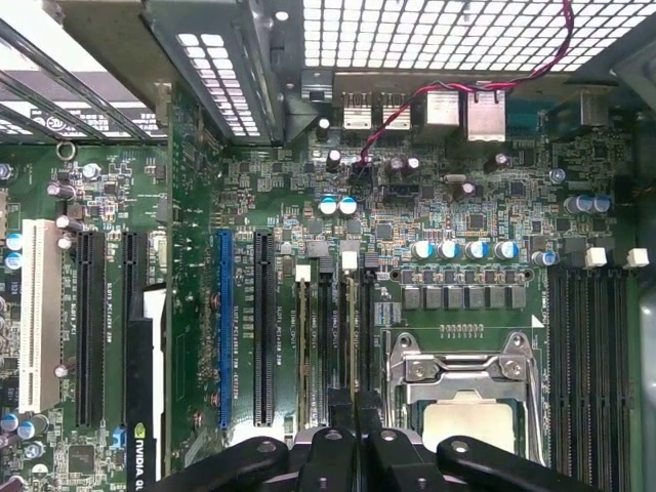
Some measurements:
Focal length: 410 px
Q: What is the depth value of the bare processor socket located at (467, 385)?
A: roughly 19.2 centimetres
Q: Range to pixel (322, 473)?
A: roughly 9.4 centimetres
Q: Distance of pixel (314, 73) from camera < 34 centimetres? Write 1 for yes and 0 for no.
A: 1
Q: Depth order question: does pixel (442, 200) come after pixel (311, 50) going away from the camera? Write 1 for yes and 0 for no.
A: 1
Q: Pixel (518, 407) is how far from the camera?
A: roughly 19.4 centimetres
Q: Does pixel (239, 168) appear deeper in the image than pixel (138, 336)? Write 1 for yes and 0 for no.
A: 1
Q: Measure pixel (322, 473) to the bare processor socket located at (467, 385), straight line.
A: roughly 12.0 centimetres
